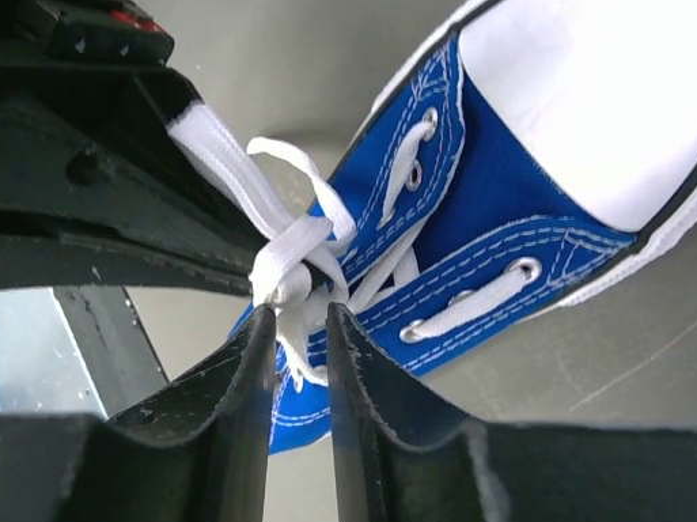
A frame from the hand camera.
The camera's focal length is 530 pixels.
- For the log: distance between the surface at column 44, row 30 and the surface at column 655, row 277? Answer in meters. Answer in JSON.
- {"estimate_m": 0.176}
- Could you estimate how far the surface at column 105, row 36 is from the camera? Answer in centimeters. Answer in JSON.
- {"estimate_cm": 12.2}
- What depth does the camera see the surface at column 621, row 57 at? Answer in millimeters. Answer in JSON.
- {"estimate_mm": 119}
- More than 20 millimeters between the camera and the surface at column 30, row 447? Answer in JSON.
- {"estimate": true}
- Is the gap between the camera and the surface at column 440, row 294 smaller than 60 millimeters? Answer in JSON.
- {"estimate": false}
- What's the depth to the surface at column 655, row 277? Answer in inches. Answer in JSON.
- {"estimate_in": 6.4}
